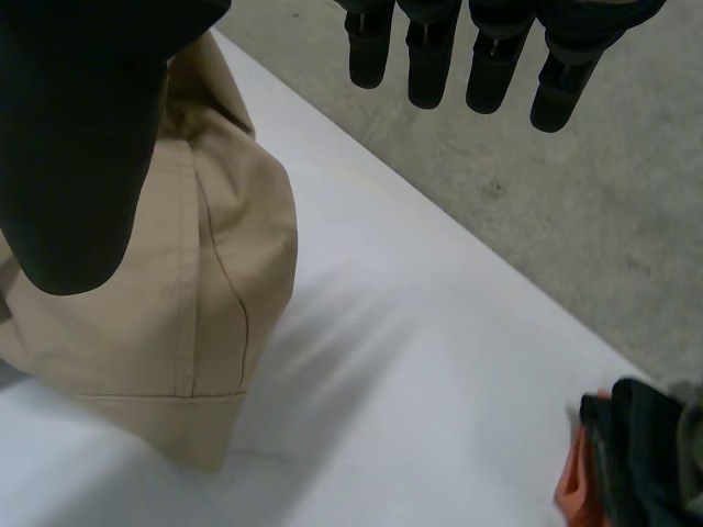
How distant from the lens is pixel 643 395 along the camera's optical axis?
13.47 inches

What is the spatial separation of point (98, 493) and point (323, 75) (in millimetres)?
654

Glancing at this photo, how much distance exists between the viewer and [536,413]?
1.252ft

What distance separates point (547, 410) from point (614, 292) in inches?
11.15

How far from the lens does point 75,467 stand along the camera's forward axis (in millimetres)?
187

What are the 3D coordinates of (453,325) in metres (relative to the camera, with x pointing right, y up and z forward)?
(0.102, -0.064, 0.421)

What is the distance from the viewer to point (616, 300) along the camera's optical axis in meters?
0.59

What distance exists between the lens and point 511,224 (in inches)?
24.71

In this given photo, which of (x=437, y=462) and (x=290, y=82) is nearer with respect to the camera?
(x=437, y=462)

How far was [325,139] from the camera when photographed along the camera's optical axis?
0.64m

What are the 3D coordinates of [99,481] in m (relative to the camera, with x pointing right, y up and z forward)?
(-0.109, -0.097, 0.188)

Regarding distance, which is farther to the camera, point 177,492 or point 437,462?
point 437,462

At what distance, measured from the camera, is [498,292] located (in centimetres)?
54.8

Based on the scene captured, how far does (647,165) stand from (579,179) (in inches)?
2.99

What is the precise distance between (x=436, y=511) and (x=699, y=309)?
1.640ft

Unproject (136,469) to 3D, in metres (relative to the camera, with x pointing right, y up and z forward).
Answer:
(-0.097, -0.096, 0.196)

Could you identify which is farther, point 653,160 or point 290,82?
point 290,82

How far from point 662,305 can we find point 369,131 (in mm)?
481

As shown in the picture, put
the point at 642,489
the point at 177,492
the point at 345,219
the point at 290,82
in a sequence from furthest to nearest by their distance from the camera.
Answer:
the point at 290,82 > the point at 345,219 > the point at 642,489 > the point at 177,492

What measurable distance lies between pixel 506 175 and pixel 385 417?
1.448 ft

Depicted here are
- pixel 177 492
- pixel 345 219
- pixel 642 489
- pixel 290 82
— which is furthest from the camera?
pixel 290 82

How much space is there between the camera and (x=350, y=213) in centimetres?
51.0

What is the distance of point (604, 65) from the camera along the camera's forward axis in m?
0.52
